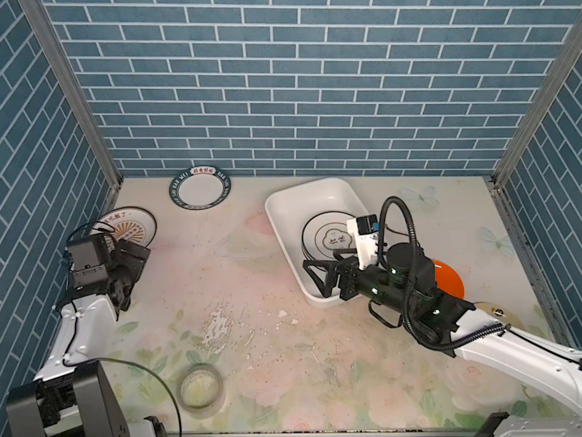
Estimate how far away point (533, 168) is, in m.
1.124
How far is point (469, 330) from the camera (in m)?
0.564
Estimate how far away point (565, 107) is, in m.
1.002
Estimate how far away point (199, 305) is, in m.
0.977
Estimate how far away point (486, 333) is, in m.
0.538
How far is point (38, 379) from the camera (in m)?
0.445
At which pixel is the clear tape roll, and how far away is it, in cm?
(201, 388), 84.8 cm
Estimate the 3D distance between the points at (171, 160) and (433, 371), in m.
0.922
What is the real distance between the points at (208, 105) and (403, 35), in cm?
52.3
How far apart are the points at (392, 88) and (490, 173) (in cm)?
48.5
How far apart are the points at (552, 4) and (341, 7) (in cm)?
46.8
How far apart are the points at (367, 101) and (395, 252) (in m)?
0.574
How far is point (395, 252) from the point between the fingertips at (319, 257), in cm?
19.1
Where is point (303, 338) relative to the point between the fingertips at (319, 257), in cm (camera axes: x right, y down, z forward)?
-2.7, 19.9, 13.6
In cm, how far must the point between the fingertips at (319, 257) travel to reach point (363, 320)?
26.1
